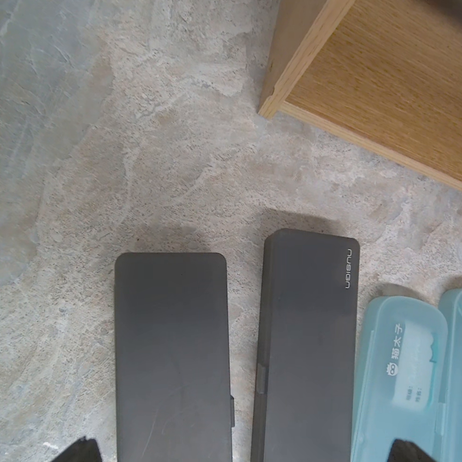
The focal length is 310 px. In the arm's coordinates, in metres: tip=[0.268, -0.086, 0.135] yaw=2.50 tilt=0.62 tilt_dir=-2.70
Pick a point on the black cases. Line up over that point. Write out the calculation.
Black cases: at (174, 369)
Where the gripper would land: (194, 373)
Error right in the image: about -0.012 m
Error up in the image: about 0.003 m
Image right, in the arm's axes = (cos(yaw), sin(yaw)) = (cos(2.50), sin(2.50)) = (-0.801, 0.598)
Image up, in the arm's axes = (-sin(yaw), cos(yaw)) = (-0.598, -0.801)
Move = error right * image right + error up * image up = -0.012 * (-0.801, 0.598) + 0.003 * (-0.598, -0.801) = (0.008, -0.010) m
Goal = tip + move = (0.268, -0.086) + (0.008, -0.010) = (0.276, -0.096) m
Length of the move = sqrt(0.008^2 + (-0.010)^2) = 0.013 m
Lined up to begin with (within 0.02 m)? 0.013 < 0.02, so yes
